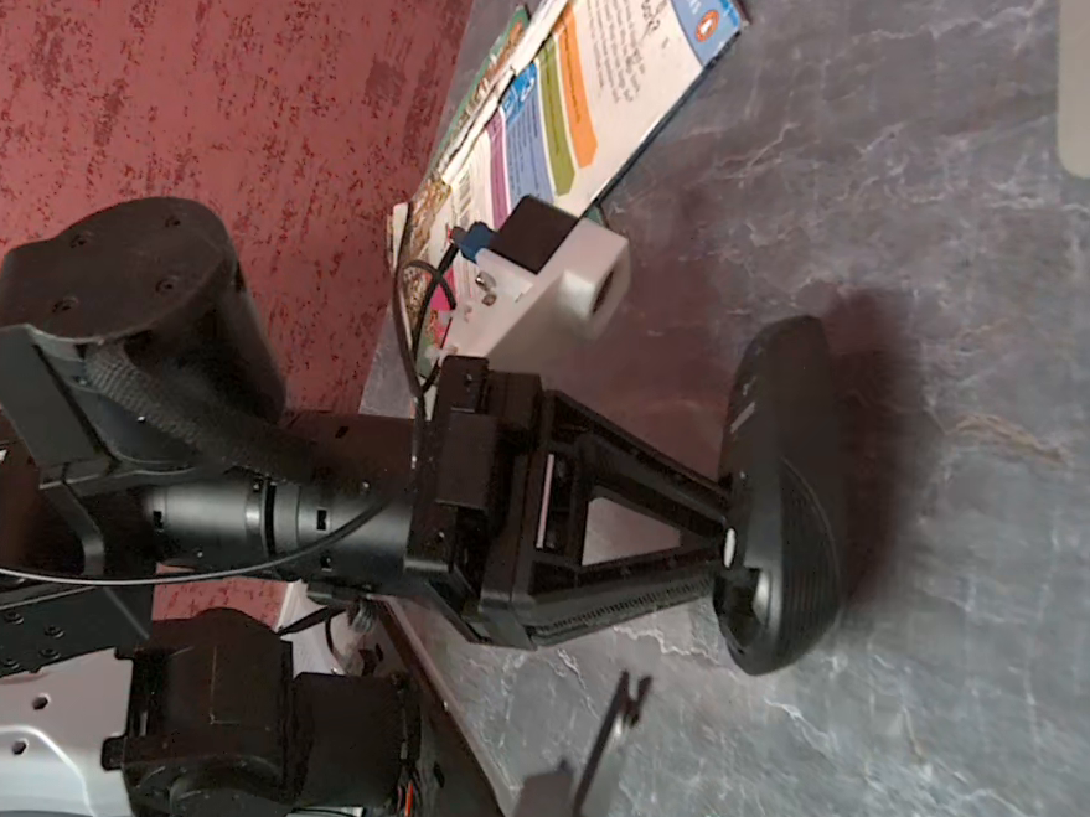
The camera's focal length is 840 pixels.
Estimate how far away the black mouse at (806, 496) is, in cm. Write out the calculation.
True size ~ 3.2 cm
Endpoints: (728, 492), (850, 499)
Size in pixels = sqrt((850 - 728)**2 + (499 - 492)**2) = 122 px
Distance = focal length * true size / size in pixels = 840 * 3.2 / 122 = 22.0 cm
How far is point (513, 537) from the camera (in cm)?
24.0
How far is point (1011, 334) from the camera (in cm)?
21.7
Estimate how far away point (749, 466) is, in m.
0.238
